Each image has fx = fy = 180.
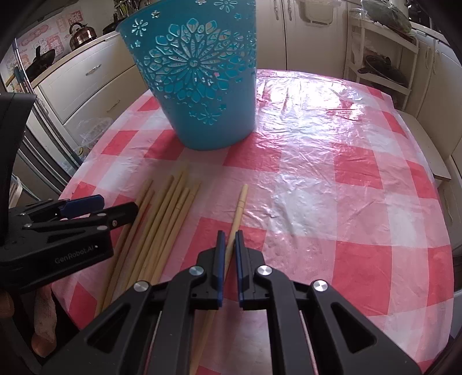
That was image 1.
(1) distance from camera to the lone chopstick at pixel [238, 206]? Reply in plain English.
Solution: Close to 14.7 centimetres.
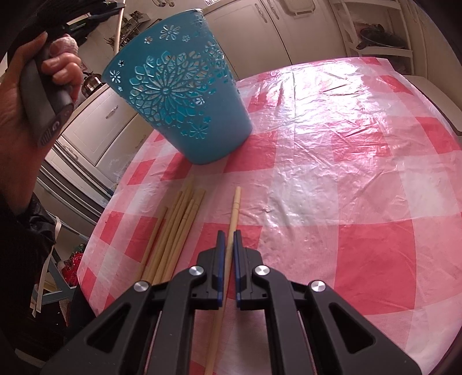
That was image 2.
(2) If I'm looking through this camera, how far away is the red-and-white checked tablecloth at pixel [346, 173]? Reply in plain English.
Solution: The depth is 11.4 centimetres.
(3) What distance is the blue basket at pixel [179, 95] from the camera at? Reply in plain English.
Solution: Around 13.6 centimetres.
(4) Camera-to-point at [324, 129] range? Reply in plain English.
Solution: Close to 15.1 centimetres.
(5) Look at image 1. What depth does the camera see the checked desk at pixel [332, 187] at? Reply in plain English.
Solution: It's 14.0 centimetres away.
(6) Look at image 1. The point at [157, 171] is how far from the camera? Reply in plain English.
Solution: 18.6 centimetres.
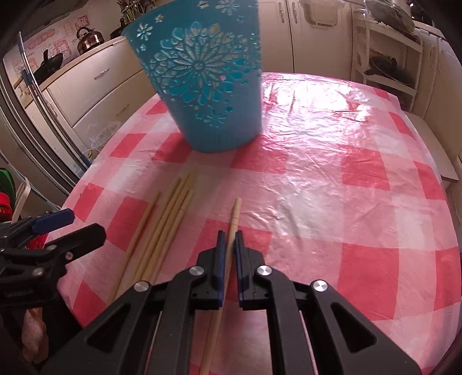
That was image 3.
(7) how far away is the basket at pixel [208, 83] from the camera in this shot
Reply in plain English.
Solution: Approximately 12.2 centimetres.
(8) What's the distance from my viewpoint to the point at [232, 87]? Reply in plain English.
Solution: Roughly 13.1 centimetres from the viewpoint.
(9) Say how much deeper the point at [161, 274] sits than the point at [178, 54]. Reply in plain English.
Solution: About 2.7 centimetres.
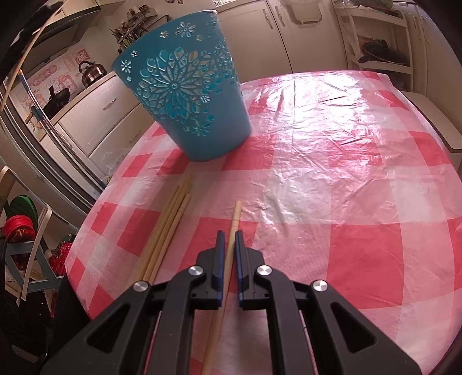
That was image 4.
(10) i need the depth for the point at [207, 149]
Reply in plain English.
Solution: The depth is 19.8 centimetres.
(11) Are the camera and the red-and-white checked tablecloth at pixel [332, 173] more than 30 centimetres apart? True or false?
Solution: false
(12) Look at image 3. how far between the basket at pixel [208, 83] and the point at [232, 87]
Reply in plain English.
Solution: Somewhere around 2.2 centimetres.
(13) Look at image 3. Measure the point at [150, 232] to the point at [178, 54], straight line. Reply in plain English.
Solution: My estimate is 15.3 centimetres.
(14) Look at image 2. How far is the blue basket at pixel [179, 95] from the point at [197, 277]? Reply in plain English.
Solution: Just about 14.3 centimetres.
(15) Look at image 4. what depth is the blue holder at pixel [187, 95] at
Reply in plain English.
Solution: Approximately 14.3 centimetres.
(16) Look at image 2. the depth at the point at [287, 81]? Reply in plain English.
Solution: 24.6 centimetres, roughly.
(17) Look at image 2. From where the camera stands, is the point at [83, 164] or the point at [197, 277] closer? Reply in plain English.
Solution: That's the point at [197, 277].
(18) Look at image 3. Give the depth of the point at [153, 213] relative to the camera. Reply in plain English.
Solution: Close to 16.0 centimetres.
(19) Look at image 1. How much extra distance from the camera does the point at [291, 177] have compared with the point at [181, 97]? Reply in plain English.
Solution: Roughly 2.2 centimetres farther from the camera.
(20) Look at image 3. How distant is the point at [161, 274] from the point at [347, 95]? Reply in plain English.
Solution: About 35.6 centimetres, straight-line.
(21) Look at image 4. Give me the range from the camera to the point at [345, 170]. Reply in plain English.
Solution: Somewhere near 12.8 centimetres.
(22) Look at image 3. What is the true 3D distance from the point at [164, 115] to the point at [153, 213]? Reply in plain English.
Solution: Looks like 20.1 centimetres.
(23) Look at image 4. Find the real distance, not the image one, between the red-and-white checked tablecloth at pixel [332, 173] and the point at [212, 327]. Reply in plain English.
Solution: About 15.1 centimetres, straight-line.
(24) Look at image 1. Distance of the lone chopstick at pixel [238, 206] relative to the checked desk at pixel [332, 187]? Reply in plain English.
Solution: My estimate is 8.6 centimetres.
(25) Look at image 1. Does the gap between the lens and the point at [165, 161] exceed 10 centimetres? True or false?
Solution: true
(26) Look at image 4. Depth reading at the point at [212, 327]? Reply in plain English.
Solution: Depth: 9.3 centimetres.
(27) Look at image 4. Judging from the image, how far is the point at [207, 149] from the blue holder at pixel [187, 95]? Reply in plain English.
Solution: About 6.9 centimetres, straight-line.
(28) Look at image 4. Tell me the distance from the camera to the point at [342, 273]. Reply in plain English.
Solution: It's about 8.5 centimetres away.
